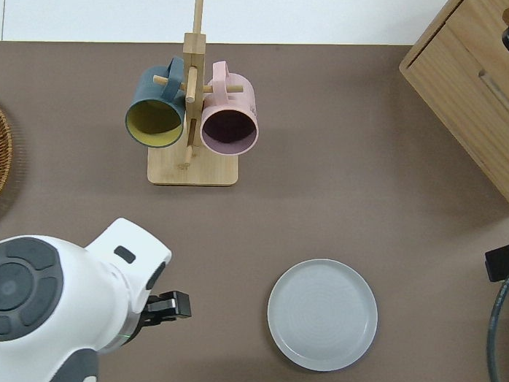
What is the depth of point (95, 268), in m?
0.38
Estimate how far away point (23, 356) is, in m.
0.32
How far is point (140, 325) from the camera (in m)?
0.52
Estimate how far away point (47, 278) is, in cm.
32.3
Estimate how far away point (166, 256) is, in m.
0.48
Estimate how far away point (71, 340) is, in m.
0.35
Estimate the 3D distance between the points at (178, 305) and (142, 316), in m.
0.05
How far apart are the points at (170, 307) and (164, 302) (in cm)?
0.9
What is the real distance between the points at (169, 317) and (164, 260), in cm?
14.1
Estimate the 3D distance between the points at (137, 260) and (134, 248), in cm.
1.2
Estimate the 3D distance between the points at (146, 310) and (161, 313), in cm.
5.9
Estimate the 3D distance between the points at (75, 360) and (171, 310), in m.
0.20
